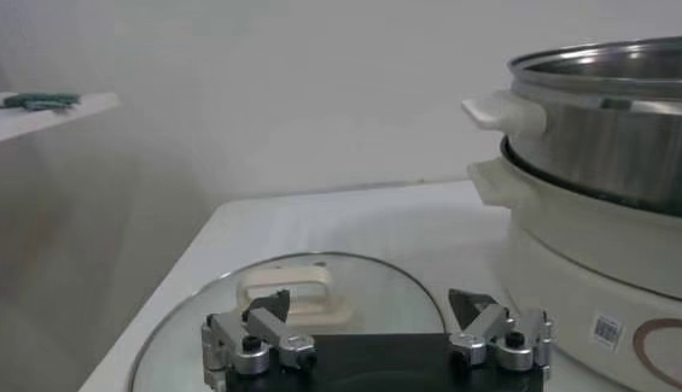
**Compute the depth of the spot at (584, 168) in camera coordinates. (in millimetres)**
Its depth is about 247 mm.

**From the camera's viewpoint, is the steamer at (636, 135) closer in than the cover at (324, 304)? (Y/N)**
Y

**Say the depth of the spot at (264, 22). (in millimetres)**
I'd estimate 604 mm.

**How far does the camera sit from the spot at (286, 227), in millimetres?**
I'd estimate 589 mm.

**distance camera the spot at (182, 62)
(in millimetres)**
I'd say 631 mm.

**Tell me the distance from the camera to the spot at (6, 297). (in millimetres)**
818 mm, roughly.

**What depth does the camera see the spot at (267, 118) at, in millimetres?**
About 662 mm.

